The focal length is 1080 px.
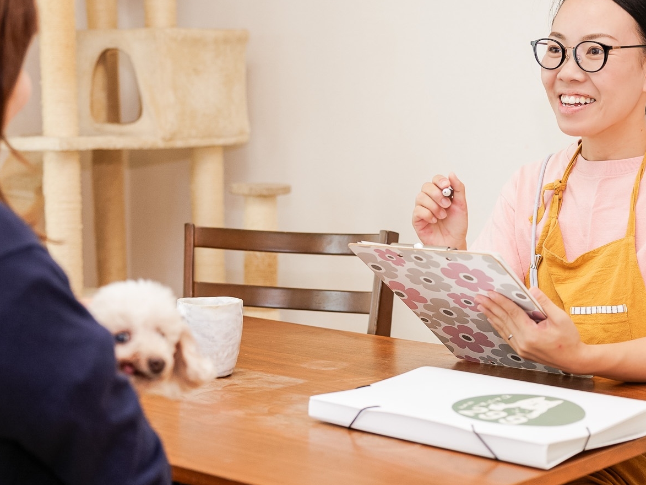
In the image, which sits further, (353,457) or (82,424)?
(353,457)

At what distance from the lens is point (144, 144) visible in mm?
2907

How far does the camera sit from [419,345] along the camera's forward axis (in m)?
1.64

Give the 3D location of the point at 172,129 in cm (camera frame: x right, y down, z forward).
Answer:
(-41, -31, 292)

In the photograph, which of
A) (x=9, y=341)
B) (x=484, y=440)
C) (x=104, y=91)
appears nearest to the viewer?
(x=9, y=341)

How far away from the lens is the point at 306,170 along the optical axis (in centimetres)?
315

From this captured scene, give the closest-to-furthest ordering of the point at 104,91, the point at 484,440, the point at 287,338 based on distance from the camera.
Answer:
the point at 484,440, the point at 287,338, the point at 104,91

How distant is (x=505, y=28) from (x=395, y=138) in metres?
0.44

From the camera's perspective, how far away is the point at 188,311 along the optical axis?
54.5 inches

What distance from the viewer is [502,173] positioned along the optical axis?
270 centimetres

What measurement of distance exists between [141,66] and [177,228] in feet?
2.39

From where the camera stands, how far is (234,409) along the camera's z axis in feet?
4.06

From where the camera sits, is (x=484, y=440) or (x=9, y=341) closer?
(x=9, y=341)

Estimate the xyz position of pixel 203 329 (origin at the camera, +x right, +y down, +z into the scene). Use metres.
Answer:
(-0.15, 0.11, 1.37)

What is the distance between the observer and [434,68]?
281 cm

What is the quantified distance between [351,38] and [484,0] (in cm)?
45

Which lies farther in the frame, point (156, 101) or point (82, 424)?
point (156, 101)

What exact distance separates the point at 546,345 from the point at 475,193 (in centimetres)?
148

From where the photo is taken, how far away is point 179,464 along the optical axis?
1031 mm

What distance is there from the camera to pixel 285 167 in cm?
321

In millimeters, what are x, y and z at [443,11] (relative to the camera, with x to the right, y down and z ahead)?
(308, -592, 2770)

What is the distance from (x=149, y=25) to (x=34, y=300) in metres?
2.40

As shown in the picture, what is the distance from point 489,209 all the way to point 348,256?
420mm
